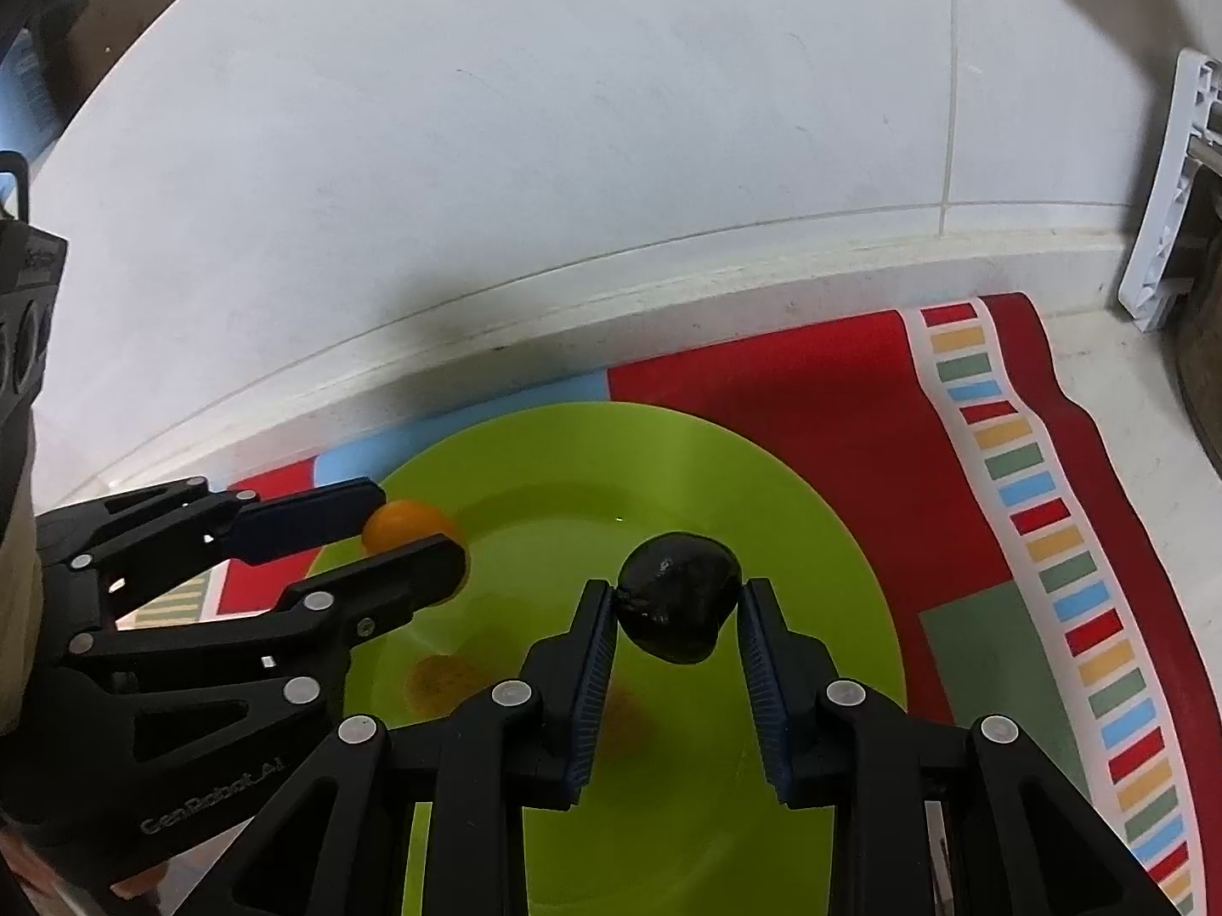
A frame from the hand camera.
1. Does the dark fruit at [676, 596] measure wider than 5 centimeters across?
No
2. Can you measure the dark fruit at [676, 596] to the green plate at [680, 867]? (Unit: centimeters) Leave out the unit.
8.1
3. Quick one: depth of the green plate at [680, 867]? (Unit: centimeters) Leave out the unit.
10.9
